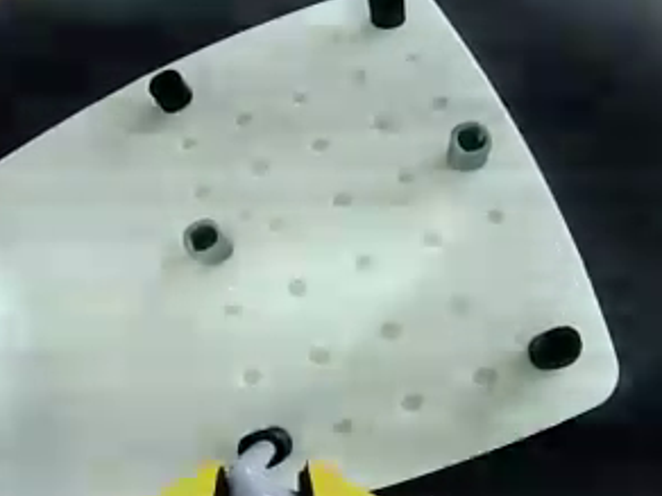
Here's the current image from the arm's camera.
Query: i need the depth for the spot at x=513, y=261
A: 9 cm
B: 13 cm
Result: B
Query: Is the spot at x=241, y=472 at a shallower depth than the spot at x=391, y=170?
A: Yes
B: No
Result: A
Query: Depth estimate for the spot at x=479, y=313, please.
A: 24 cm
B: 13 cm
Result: B
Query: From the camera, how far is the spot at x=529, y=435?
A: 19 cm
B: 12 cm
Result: B
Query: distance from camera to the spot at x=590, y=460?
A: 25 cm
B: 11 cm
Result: B
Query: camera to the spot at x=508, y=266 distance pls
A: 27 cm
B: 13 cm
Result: B
